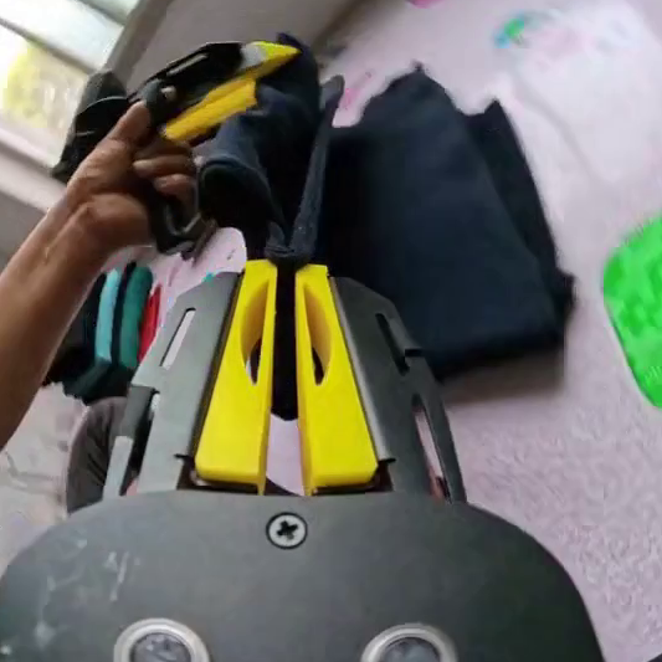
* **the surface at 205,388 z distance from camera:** 7.5 centimeters
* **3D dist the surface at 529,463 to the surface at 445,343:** 11.6 centimeters
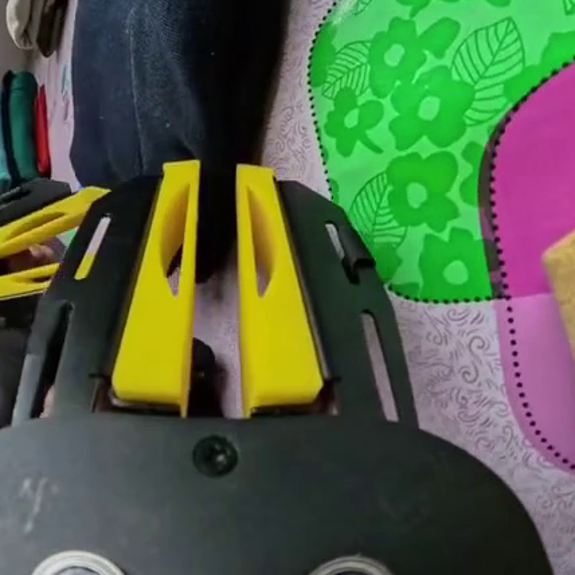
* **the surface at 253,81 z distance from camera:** 18.2 centimeters
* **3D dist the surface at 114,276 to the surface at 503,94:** 13.0 centimeters
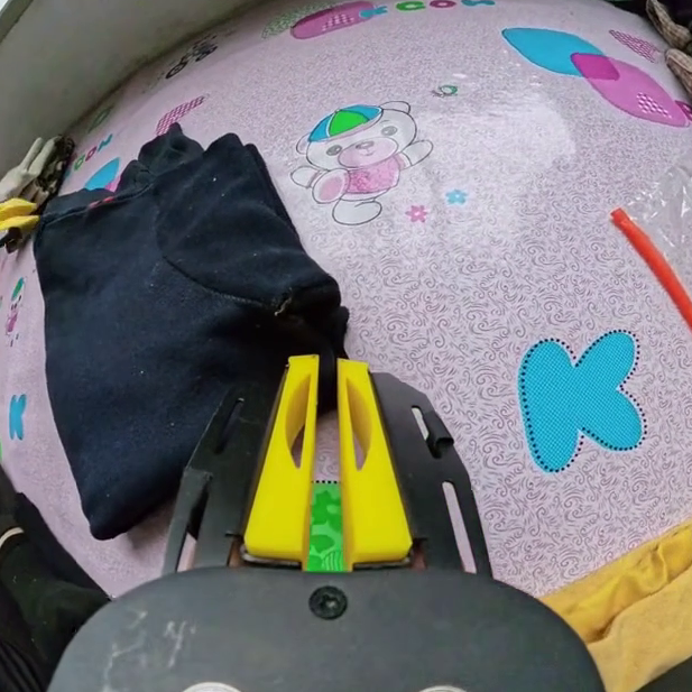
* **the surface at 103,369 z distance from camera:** 23.6 centimeters
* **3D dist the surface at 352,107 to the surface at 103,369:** 36.8 centimeters
